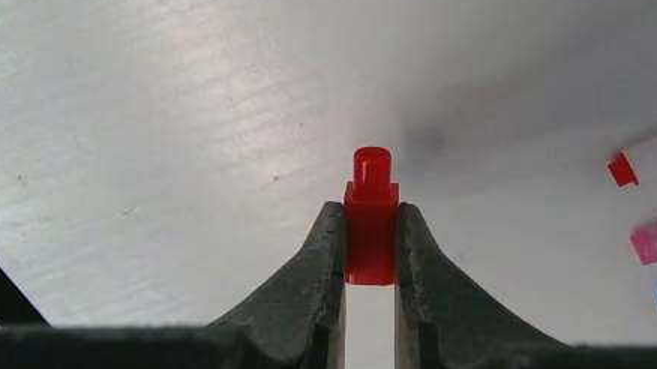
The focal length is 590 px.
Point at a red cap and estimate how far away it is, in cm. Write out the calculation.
Pixel: (371, 200)
Endpoints: (371, 147), (371, 284)
Span in pixels = 284 − 147 = 137 px
True span ≈ 3.3 cm
Depth = focal length × true span ÷ span in pixels = 590 × 3.3 ÷ 137 = 14.2 cm
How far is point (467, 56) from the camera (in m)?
0.148
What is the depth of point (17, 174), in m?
0.170
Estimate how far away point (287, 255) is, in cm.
18.1
